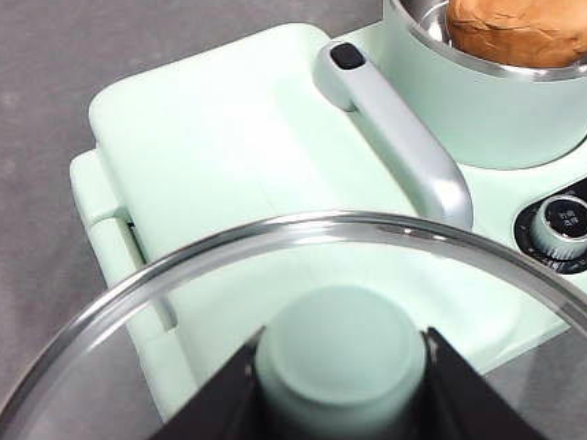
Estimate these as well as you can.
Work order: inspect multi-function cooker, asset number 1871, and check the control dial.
### Estimate the true distance between the point at (524, 17) and the spot at pixel (104, 373). [inches] Reply in plain English.
The vector from the point at (524, 17) to the spot at pixel (104, 373) has a length of 12.1 inches.

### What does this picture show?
It shows a mint green cooking appliance on a grey surface, with a pot holding a brown lumpy item and a transparent lid in the foreground.

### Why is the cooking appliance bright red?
It isn't red; it's pale mint green.

### Find the depth of the spot at pixel (430, 181). [inches] Reply in plain English.
The distance between the lens and the spot at pixel (430, 181) is 12.0 inches.

### How far does the spot at pixel (446, 290) lie from the point of view of this shot (inches)? Reply in plain English.
The camera is separated from the spot at pixel (446, 290) by 7.5 inches.

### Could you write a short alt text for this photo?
A clear lid with a round knob is held above a pale green countertop cooker with a pot beside its closed, handled cover.

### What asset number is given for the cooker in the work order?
The cooker's asset number is 1871.

### So how far is the spot at pixel (359, 276) from the spot at pixel (199, 284) (inches)? Reply in plain English.
Straight-line distance, the spot at pixel (359, 276) to the spot at pixel (199, 284): 1.9 inches.

